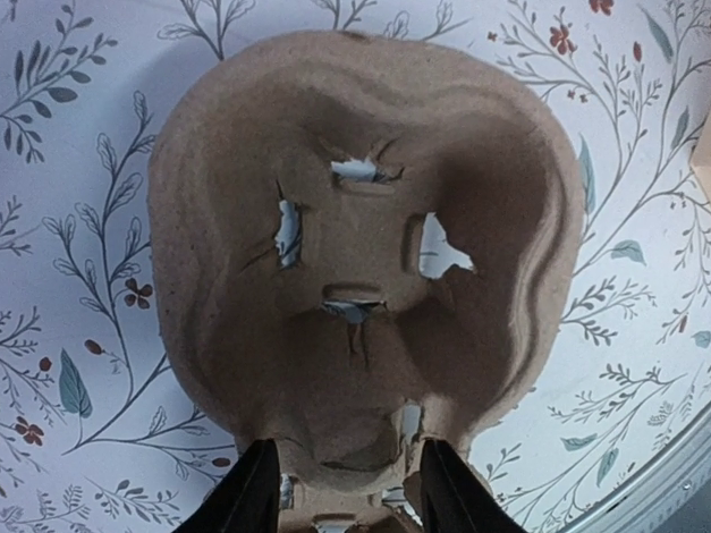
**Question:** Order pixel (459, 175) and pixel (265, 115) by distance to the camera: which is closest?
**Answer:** That would be pixel (265, 115).

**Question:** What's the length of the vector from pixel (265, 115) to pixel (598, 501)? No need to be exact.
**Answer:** That's roughly 29 centimeters.

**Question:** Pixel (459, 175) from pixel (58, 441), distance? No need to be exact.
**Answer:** The distance is about 21 centimeters.

